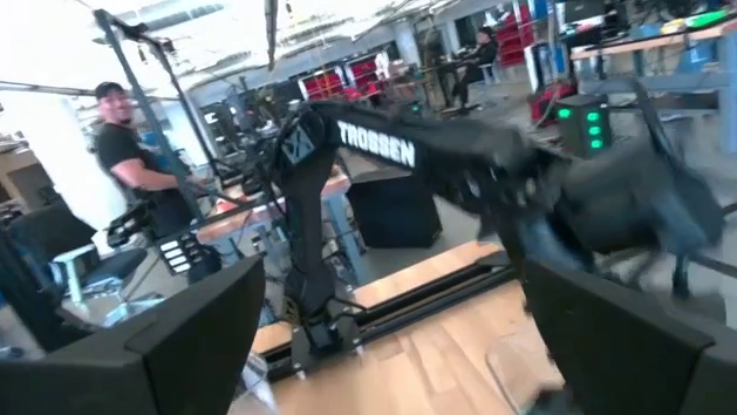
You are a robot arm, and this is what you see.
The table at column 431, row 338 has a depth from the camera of 0.63 meters.
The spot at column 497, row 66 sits 5.22 meters from the camera.
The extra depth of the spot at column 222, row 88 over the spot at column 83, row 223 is 1.62 meters.
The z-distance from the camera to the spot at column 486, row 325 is 0.61 meters.
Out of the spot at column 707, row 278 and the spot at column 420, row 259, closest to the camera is the spot at column 707, row 278.
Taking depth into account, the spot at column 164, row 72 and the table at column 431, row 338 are 2.85 meters apart.
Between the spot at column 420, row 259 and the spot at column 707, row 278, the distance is 1.43 meters.
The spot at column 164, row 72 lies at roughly 2.69 meters from the camera.
